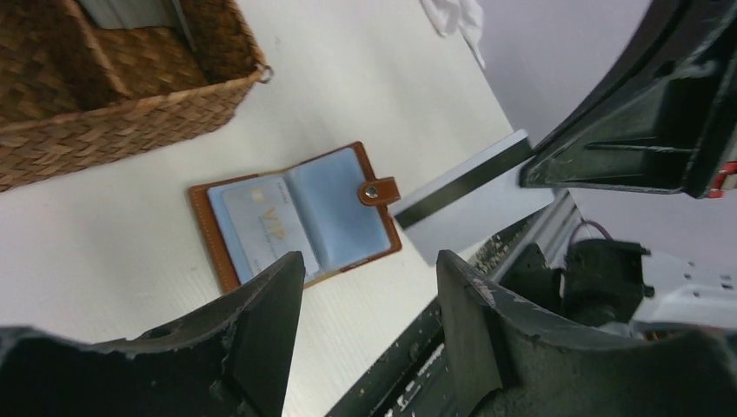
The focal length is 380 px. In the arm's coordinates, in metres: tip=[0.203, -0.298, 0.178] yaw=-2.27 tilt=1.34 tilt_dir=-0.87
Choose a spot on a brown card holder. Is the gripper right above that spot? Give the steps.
Brown card holder: pixel (377, 193)
Going straight down, the gripper lands at: (233, 308)
Error right in the picture ≈ 0.085 m
Error up in the picture ≈ 0.094 m
Picture right, in the arm's axes = (cos(yaw), sin(yaw)) = (cos(-2.27), sin(-2.27)) = (-0.644, -0.765)
Picture up, in the arm's axes = (-sin(yaw), cos(yaw)) = (0.765, -0.644)
Move = error right × picture right + error up × picture up = 0.085 × (-0.644, -0.765) + 0.094 × (0.765, -0.644) = (0.017, -0.126) m
Goal = tip + move = (0.203, -0.298) + (0.017, -0.126) = (0.220, -0.424) m
Length of the move = √(0.017² + (-0.126)²) = 0.127 m
Lined up (within 0.02 m)? 0.127 ≥ 0.02, so no
